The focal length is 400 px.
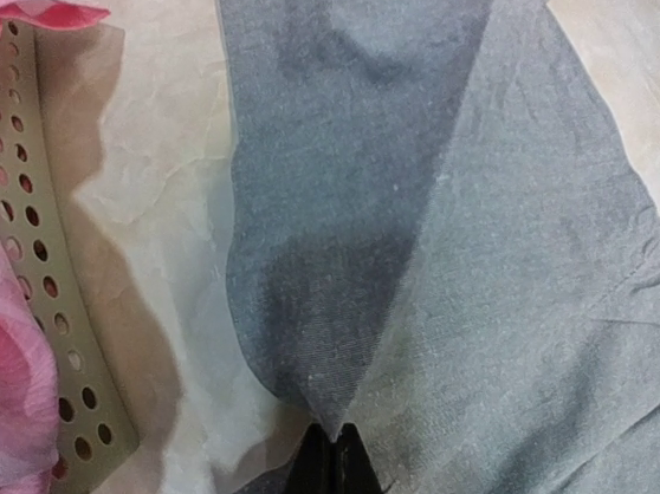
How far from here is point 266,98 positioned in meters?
0.148

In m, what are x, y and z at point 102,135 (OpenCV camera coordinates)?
(-0.101, -0.049, 0.154)

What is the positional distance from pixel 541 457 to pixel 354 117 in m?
0.152

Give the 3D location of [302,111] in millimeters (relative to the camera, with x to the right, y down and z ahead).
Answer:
(-11, -51, 146)

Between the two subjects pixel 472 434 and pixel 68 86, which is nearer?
pixel 472 434

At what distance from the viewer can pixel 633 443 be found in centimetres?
12.6

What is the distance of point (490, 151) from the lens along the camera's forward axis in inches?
5.51

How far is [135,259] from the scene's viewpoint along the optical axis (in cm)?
15.0

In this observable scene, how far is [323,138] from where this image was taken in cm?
14.5

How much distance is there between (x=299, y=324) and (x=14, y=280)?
0.306 feet

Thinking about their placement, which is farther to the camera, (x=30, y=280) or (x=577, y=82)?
(x=577, y=82)

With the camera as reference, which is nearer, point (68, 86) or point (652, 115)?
point (652, 115)

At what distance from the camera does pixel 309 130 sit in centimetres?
14.6

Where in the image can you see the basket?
(39,311)

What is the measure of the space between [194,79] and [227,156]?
0.039 meters

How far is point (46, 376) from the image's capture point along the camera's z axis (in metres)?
0.071

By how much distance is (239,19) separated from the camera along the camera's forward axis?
151 mm

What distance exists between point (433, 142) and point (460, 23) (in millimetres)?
56
